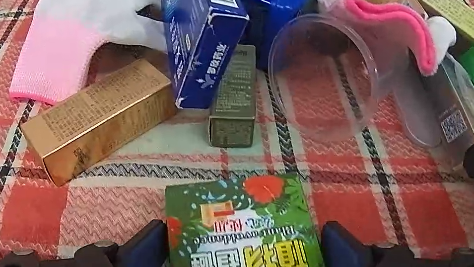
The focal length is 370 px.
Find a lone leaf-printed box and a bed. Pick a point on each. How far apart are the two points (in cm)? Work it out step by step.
Lone leaf-printed box: at (245, 249), depth ≈ 13.1 cm
Bed: at (424, 199), depth ≈ 18.4 cm
Difference across the image ≈ 9.8 cm
Depth difference = 18.4 - 13.1 = 5.3 cm
Total distance = √(difference across the image² + depth difference²) = √(9.8² + 5.3²) = 11.1 cm
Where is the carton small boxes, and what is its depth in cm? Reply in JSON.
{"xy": [200, 20], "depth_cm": 15.3}
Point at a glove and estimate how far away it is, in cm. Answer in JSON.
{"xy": [86, 25], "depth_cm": 20.2}
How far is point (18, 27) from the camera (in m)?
0.250
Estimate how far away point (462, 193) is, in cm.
18.9
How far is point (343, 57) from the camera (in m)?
0.255
